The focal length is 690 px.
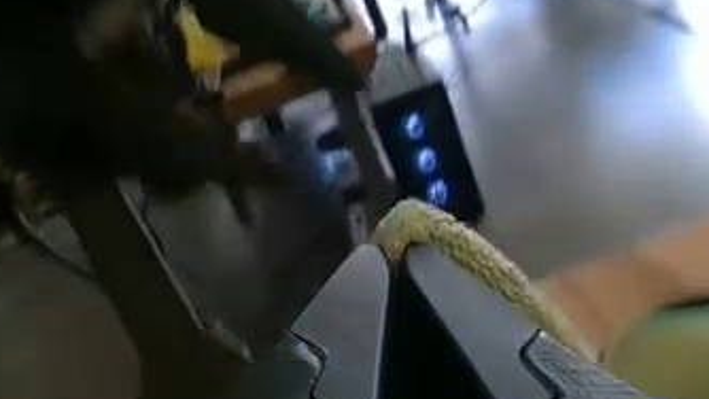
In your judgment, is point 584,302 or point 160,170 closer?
point 160,170

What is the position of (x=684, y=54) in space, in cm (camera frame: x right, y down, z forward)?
(138.3, -61.1, 287.9)

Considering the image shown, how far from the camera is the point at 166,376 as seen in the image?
40.0 cm

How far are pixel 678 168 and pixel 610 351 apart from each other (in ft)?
6.721

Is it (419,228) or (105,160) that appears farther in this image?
(105,160)

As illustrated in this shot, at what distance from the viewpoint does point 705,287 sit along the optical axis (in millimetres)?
532

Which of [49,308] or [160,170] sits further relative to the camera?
[49,308]

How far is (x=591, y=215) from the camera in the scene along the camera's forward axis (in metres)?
2.165

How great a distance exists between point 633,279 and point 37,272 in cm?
303.4

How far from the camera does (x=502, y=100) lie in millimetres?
3178

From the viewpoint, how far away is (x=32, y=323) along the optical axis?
2.671 m

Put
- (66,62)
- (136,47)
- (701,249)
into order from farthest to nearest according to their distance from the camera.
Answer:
(701,249) > (136,47) > (66,62)

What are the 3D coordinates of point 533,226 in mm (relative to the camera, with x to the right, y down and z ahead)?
(573, 83, 2231)

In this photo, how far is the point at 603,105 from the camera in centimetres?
276.6

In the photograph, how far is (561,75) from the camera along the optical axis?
10.360ft

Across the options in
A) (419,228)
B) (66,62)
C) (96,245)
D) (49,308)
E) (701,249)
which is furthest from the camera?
(49,308)

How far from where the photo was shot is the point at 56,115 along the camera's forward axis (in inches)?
7.44

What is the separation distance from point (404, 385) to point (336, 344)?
0.085ft

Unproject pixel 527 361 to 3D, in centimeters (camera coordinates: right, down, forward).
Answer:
(1.7, 1.6, 6.9)

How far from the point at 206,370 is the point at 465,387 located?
1.152 ft

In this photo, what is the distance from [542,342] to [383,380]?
0.017 metres

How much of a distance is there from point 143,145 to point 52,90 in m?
0.029

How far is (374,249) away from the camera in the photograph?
0.102 meters
